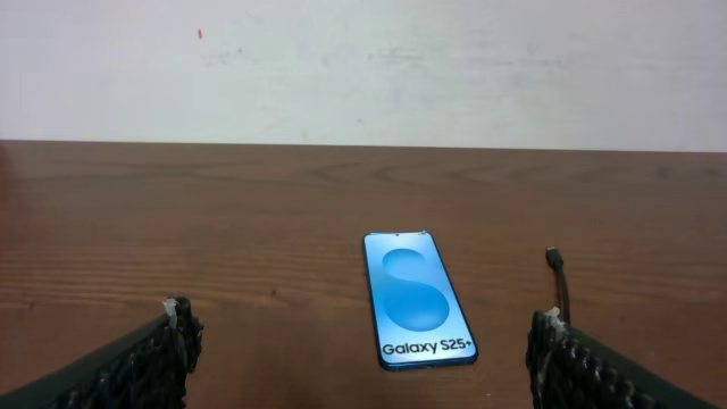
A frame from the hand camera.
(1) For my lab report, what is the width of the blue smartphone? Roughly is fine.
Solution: Maybe 7 cm.
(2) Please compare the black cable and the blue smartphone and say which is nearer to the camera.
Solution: The blue smartphone is the nearer one.
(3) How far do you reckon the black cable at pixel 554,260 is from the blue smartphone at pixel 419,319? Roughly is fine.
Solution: Straight line: 17 cm.
